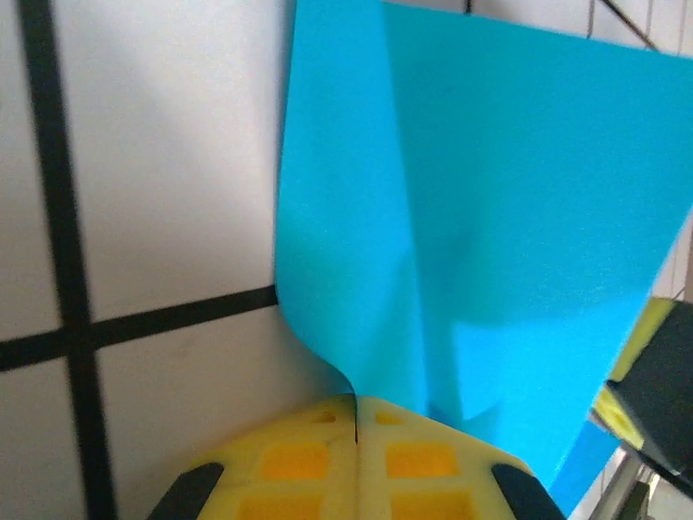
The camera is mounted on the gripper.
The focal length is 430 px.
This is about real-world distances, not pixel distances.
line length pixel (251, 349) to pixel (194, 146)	1.5 inches.
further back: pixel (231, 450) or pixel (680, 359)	Pixel (680, 359).
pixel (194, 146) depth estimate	2.6 inches.
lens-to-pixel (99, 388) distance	2.4 inches.
